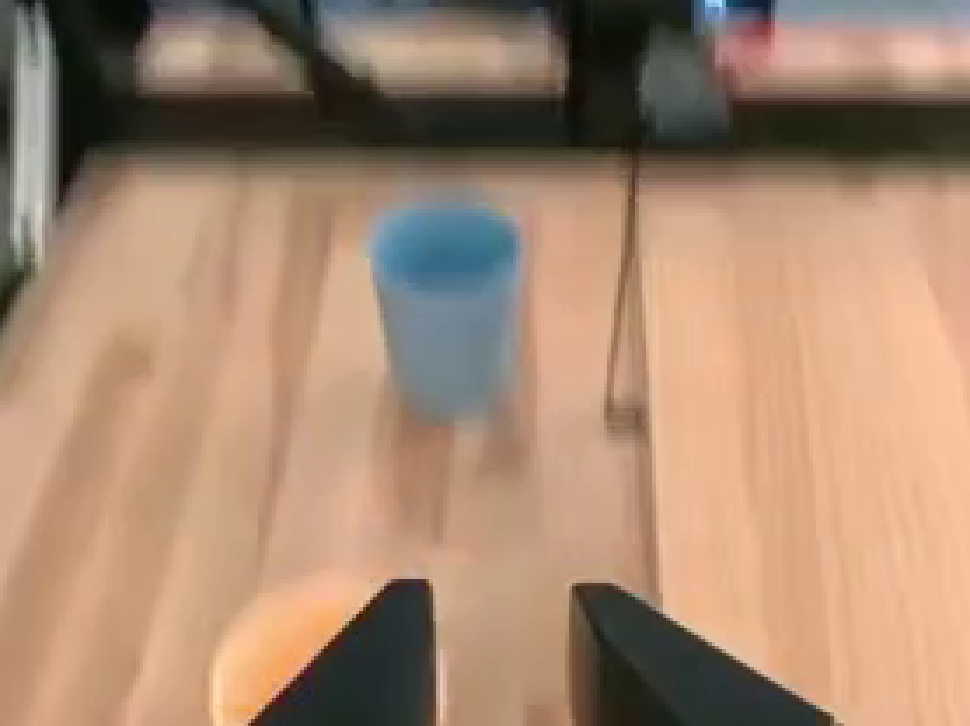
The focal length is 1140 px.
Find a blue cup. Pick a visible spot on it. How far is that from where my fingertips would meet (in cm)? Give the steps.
Where the fingertips would meet: pixel (531, 630), depth ≈ 10.9 cm
Blue cup: pixel (444, 246), depth ≈ 57.9 cm
Forward = object depth - fingertip depth = 57.9 - 10.9 = 47.0 cm
Right of the fingertips ≈ 0.2 cm
Down from the fingertips ≈ -11.5 cm
Straight-line distance = √(forward² + right² + down²) = √(47.0² + 0.2² + (-11.5)²) = 48.4 cm
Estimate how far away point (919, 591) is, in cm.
36.0
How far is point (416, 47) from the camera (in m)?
0.867
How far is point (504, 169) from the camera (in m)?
0.774
